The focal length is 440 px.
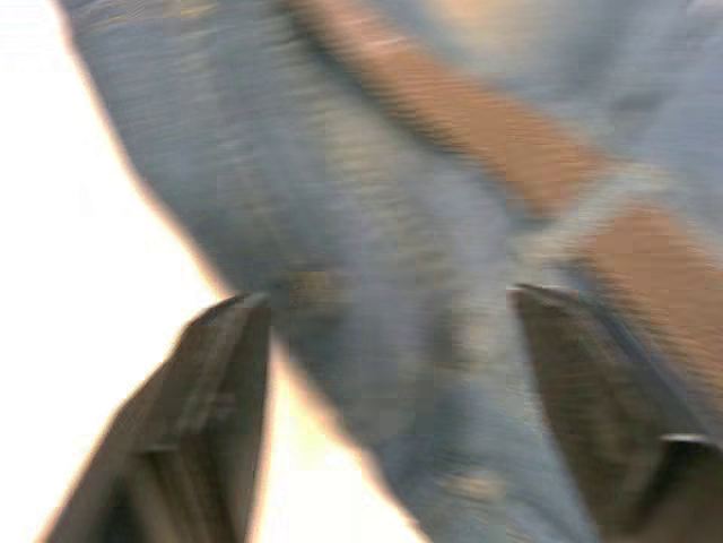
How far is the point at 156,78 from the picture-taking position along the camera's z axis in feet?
0.561

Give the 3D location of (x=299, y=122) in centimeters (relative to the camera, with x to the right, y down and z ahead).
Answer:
(-2.1, -5.4, 16.3)

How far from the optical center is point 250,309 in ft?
0.279

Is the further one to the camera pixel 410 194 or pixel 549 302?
pixel 410 194

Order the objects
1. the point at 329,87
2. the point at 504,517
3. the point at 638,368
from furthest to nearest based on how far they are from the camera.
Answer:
1. the point at 329,87
2. the point at 504,517
3. the point at 638,368

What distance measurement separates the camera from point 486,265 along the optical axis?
0.463 feet

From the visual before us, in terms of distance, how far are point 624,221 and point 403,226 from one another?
0.073 metres

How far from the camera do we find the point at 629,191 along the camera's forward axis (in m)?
0.148

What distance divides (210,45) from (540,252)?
146mm

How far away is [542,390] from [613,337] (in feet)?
0.077

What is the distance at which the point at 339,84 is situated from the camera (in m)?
0.167

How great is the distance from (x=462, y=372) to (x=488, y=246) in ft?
0.139

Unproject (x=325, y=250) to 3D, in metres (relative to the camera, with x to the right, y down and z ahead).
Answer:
(-0.010, -0.006, 0.142)

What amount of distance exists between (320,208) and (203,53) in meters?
0.083

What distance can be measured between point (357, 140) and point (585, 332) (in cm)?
11.2

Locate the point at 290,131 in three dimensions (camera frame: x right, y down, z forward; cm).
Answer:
(-2.5, -5.0, 16.1)

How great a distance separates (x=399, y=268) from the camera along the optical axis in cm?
14.1

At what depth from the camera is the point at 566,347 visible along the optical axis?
7.4 centimetres

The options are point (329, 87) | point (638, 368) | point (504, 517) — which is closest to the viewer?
point (638, 368)

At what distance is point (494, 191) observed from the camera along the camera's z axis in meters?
0.151

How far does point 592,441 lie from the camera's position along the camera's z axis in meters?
0.068

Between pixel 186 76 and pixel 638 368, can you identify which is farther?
pixel 186 76

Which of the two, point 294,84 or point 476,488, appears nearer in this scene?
point 476,488
